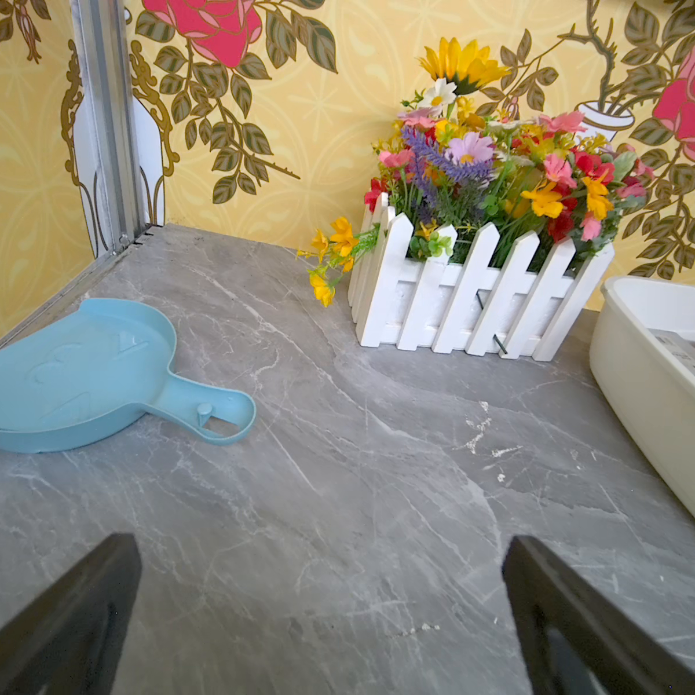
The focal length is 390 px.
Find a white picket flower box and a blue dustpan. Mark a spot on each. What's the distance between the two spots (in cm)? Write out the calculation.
White picket flower box: pixel (436, 305), depth ≈ 34.9 cm
Blue dustpan: pixel (47, 397), depth ≈ 26.1 cm
Difference in the image plane ≈ 29.7 cm
Depth difference = 34.9 − 26.1 = 8.8 cm
Total distance = √(difference in the image plane² + depth difference²) = √(29.7² + 8.8²) = 31.0 cm
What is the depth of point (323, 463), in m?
0.258
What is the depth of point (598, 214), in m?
0.268
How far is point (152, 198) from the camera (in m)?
0.519
